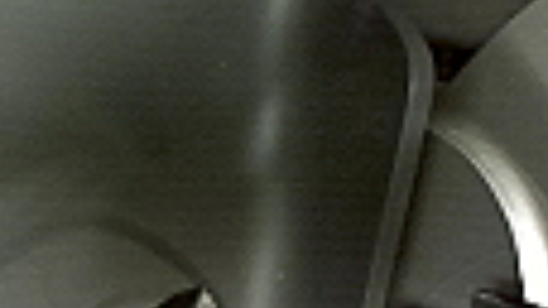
what depth is the surface at [170, 170] at ~15.4cm
Can you tell how far the surface at [108, 64] is from the camera? ~13.7cm
depth from camera for the surface at [334, 60] ~15.4cm
Tell me the distance from the viewpoint to the surface at [50, 31]. ~12.7cm
Checking: how far is the surface at [391, 166] from my camera right now? ~14.4cm
